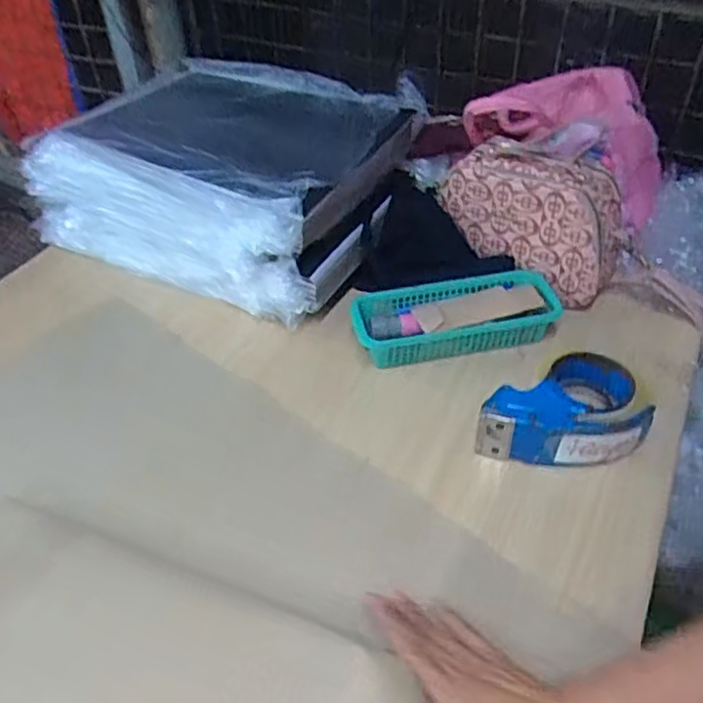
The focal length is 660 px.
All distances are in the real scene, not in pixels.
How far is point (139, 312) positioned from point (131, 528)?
0.32 meters

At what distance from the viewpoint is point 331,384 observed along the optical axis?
29.09 inches

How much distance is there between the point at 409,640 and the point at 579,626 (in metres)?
0.14

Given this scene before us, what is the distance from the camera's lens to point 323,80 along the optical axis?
3.021 feet

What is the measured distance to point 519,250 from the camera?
0.80 meters

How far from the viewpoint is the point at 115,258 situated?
90.1cm

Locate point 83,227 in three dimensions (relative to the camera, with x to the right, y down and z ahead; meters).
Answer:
(-0.365, -0.168, 0.902)

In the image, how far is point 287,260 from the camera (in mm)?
743

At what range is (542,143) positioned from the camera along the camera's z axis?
79.9cm

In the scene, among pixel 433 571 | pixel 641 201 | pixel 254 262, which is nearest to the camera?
pixel 433 571

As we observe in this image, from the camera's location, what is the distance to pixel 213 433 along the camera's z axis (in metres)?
0.66

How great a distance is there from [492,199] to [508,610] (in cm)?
45.7

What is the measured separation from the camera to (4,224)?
3.653ft

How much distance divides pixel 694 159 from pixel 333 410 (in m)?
0.62

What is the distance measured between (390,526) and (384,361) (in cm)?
20.1

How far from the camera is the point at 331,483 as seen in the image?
24.94 inches

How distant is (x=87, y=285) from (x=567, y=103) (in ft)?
2.18

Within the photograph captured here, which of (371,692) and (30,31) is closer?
(371,692)

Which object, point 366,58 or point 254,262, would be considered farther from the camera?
point 366,58

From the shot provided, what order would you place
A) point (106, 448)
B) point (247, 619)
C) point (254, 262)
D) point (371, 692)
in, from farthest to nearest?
point (254, 262), point (106, 448), point (247, 619), point (371, 692)

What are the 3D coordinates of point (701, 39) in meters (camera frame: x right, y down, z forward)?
(0.451, -0.402, 0.853)

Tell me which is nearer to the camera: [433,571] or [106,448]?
[433,571]

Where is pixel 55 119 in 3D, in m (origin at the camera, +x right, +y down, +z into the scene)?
(-0.629, -0.492, 1.406)
